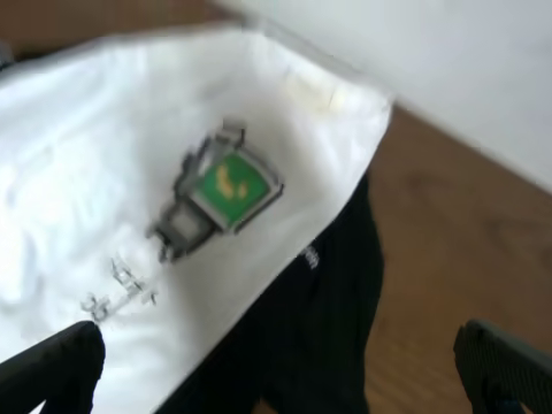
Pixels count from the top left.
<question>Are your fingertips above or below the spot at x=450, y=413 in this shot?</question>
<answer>The fingertips appear above the spot at x=450, y=413 in the shot.</answer>
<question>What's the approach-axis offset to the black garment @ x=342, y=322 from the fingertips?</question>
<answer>Around 18.2 cm forward.</answer>
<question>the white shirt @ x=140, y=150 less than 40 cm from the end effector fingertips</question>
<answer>yep</answer>
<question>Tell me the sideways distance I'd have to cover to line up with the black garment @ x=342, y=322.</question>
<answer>Roughly 5.4 cm right for the black garment @ x=342, y=322.</answer>
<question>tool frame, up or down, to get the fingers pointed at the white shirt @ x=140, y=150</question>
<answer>In the gripper's frame, pointing straight at the white shirt @ x=140, y=150 requires the gripper to move down.</answer>
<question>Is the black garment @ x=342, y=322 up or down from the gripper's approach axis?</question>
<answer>In the gripper's own frame, the vertical direction toward the black garment @ x=342, y=322 is down.</answer>
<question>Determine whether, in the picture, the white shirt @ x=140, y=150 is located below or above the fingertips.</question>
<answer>In the picture, the white shirt @ x=140, y=150 is above the fingertips.</answer>
